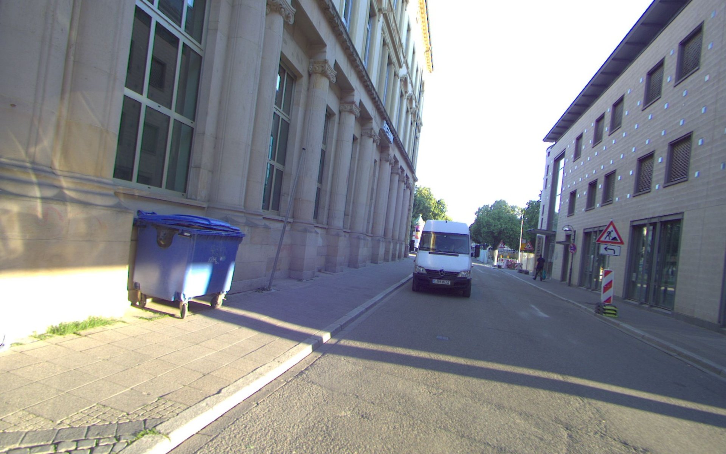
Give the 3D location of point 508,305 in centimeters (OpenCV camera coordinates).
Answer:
(429, 196, 1116)

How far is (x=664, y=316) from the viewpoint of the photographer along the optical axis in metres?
12.5

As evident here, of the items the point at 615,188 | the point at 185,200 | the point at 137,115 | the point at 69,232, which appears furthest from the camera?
the point at 615,188

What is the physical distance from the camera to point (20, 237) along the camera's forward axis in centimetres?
352

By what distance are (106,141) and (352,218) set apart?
40.3 feet

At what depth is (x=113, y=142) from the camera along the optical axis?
4.48 meters

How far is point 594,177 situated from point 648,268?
814 centimetres

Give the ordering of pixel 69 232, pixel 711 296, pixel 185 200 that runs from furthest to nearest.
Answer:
pixel 711 296 > pixel 185 200 > pixel 69 232

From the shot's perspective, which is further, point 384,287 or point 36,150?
point 384,287

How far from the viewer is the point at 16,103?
3.46m

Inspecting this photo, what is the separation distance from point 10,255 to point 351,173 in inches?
523

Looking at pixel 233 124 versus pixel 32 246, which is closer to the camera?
pixel 32 246

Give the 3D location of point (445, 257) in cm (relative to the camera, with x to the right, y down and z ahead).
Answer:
(260, 62, 1200)

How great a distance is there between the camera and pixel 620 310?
1292 centimetres

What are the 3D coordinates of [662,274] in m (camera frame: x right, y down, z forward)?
(10.94, 1.32, 13.71)

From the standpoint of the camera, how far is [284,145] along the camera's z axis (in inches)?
407

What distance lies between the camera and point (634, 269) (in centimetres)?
1579

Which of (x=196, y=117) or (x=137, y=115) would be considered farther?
(x=196, y=117)

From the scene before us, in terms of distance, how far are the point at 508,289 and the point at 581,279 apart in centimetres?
834

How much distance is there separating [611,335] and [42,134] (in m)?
10.7

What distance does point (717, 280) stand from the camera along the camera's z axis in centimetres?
1047

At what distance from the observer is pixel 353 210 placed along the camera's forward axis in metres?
16.4

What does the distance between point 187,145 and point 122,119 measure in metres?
1.70
